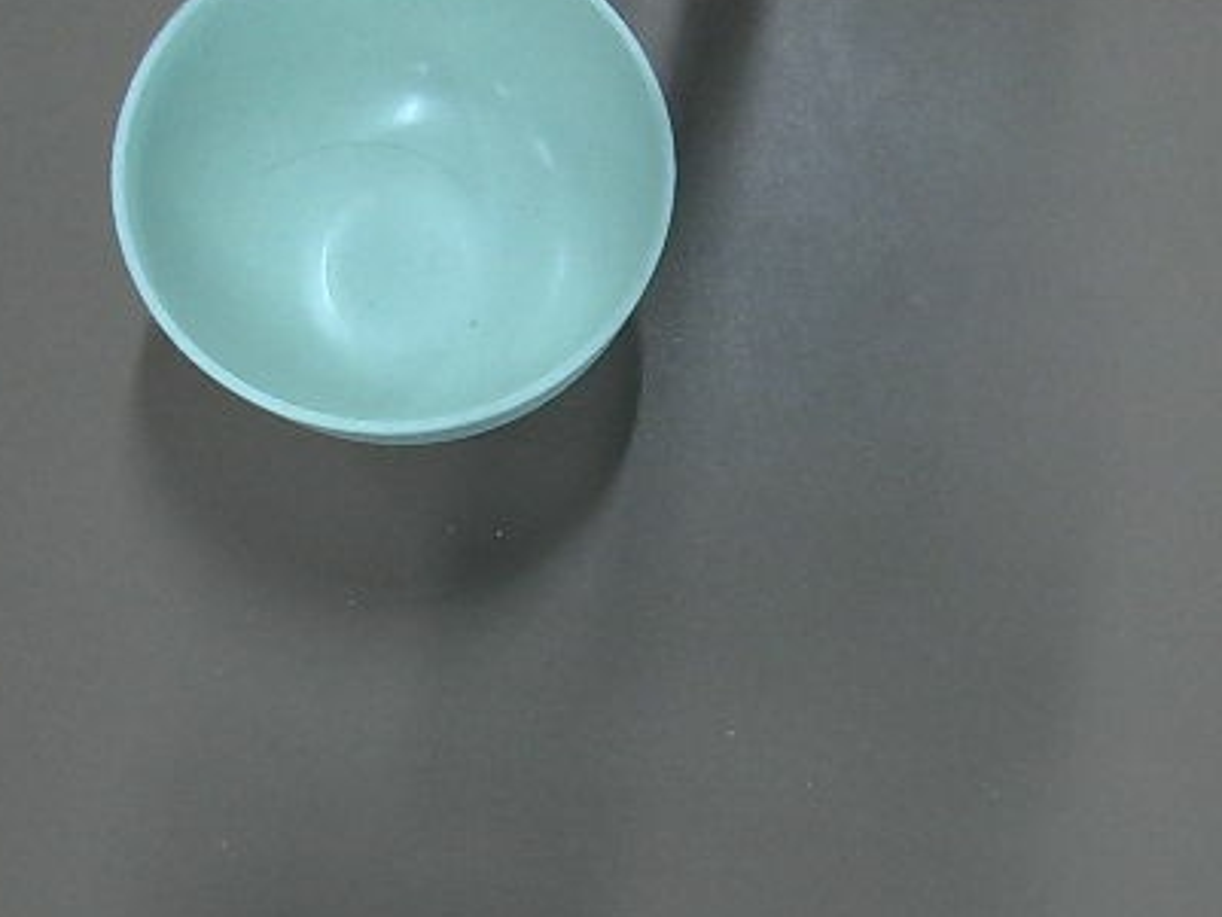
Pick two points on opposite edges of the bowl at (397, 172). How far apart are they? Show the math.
Real size ≈ 13.4 cm
Opposite edges: (114, 185), (671, 185)
Size in pixels = 671 − 114 = 557 px
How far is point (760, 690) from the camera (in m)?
0.374
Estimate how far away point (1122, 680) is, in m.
0.376
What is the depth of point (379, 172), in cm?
39.2
